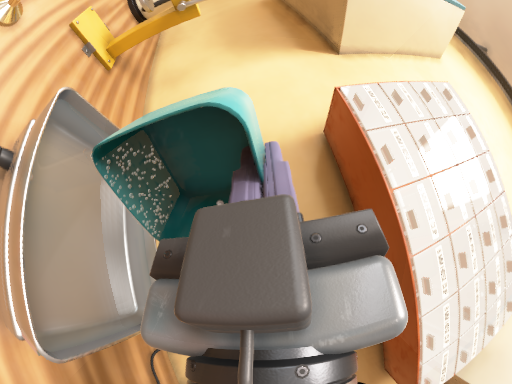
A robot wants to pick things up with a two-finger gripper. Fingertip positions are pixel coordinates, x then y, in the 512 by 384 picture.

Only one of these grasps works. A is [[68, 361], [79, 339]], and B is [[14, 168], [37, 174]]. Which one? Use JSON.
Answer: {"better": "B", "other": "finger_hits_object"}

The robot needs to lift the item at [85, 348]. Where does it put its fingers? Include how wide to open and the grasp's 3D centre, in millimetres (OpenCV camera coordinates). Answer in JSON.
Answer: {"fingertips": [[7, 194], [34, 203]], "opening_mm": 27, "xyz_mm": [-173, 5, 70]}

